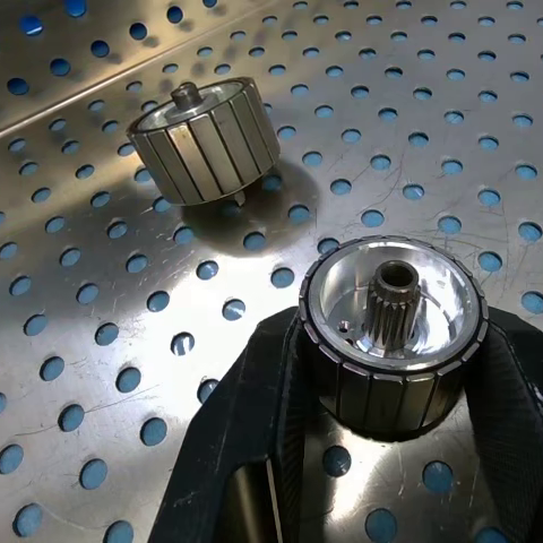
1. Depth to the metal roller at 206,144, please.
1) 25.3 centimetres
2) 2.6 centimetres
3) 11.9 centimetres
4) 5.6 centimetres
3) 11.9 centimetres
2. Tell me if the metal roller at 206,144 would slide into a 2 centimetres opening without touching the sides.
1) No
2) Yes
1) No
